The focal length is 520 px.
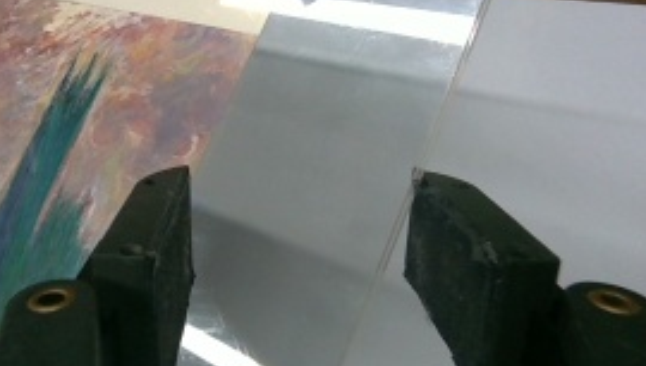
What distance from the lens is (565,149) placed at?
0.205 metres

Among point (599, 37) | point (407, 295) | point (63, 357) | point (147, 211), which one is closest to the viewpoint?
point (63, 357)

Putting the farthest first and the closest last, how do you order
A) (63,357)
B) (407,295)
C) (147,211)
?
(407,295), (147,211), (63,357)

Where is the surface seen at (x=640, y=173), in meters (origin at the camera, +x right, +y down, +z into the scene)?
(0.109, -0.003, 0.195)

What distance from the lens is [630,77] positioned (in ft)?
0.700

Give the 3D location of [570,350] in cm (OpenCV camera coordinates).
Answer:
(3.0, 2.0, 6.8)

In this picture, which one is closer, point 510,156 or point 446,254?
point 446,254

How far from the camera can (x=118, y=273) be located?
69mm

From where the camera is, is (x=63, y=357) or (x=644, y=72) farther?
(x=644, y=72)

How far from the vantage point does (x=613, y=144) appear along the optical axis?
0.202 metres

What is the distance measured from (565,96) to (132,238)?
0.630 feet

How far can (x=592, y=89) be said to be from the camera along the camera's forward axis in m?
0.215

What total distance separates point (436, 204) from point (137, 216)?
5.0cm

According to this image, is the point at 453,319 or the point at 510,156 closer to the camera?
the point at 453,319

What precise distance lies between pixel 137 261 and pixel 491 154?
170mm

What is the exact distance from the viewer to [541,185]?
20.1cm

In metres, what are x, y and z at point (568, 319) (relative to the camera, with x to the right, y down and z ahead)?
(0.031, 0.017, 0.071)

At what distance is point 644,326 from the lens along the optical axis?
0.068 meters

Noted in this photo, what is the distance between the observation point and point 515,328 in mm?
76

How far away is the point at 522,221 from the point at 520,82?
6.2 centimetres

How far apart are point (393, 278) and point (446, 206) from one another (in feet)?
0.359

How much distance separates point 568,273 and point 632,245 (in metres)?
0.022

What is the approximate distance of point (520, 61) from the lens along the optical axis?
22.9cm
